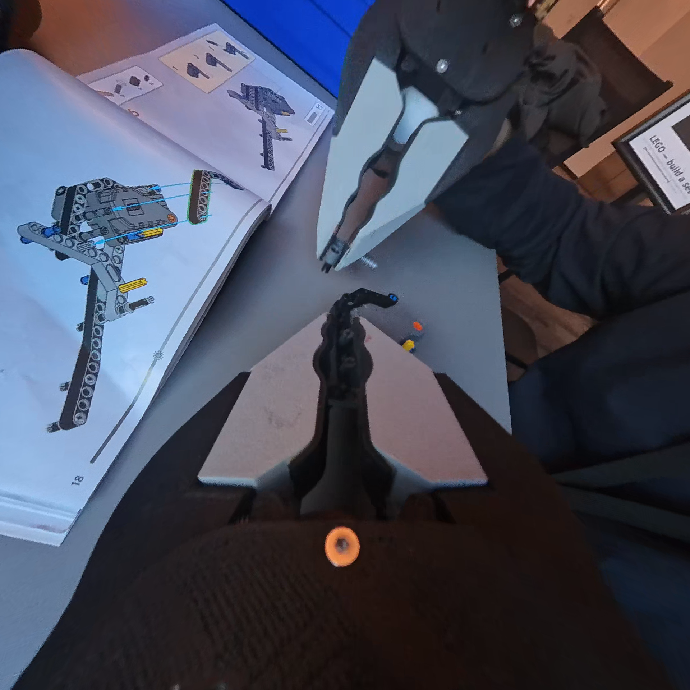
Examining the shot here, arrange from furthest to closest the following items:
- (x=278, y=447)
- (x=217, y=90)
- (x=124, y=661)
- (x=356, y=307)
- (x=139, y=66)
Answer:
(x=217, y=90) > (x=139, y=66) > (x=356, y=307) > (x=278, y=447) > (x=124, y=661)

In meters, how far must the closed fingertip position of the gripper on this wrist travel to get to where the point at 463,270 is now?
0.209

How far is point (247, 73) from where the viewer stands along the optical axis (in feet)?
0.857

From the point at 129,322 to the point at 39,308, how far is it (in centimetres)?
3.3

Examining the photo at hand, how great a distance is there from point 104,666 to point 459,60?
0.235 m

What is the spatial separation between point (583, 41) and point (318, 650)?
1.553 m

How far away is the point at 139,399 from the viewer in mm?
121

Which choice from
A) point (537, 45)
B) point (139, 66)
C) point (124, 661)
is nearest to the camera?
point (124, 661)

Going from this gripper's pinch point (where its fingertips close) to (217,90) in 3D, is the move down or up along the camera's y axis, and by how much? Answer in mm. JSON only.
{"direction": "up", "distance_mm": 188}

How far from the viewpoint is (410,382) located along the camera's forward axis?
9.1 cm

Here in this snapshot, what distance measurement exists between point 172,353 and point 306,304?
85 millimetres

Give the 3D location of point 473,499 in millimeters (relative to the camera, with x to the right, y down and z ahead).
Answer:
(27, 32, 61)

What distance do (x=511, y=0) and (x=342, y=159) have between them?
109mm

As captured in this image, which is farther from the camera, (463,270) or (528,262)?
(528,262)

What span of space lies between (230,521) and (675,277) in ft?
1.333

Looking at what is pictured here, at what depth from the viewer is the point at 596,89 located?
2.589 feet

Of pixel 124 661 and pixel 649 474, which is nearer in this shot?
pixel 124 661

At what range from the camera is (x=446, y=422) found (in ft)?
0.256

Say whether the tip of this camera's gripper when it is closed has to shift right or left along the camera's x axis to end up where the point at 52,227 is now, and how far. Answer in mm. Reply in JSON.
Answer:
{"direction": "left", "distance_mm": 124}

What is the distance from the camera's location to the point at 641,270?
0.935 feet

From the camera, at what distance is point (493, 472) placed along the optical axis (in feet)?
0.216

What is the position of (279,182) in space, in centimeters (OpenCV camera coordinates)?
(-4.9, -12.2, 21.7)

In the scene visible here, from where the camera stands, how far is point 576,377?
0.949ft

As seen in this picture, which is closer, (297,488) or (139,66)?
(297,488)

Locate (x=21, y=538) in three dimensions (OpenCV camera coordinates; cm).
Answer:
(-10.5, 6.2, 9.4)

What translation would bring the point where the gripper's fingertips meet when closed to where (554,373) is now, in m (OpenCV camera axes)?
(0.226, 0.046, 0.160)

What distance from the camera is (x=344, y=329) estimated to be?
144 mm
